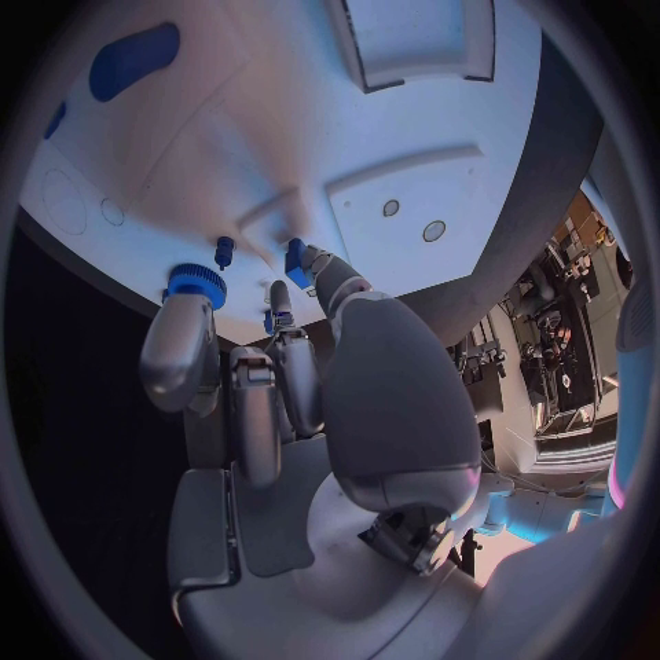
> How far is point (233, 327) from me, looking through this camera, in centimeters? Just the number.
26.3
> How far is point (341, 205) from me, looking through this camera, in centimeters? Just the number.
11.4
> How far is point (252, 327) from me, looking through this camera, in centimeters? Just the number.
27.0
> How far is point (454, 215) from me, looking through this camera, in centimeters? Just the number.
12.0
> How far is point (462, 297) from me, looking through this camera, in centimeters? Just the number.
27.2
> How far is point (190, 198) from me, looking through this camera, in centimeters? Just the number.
9.3
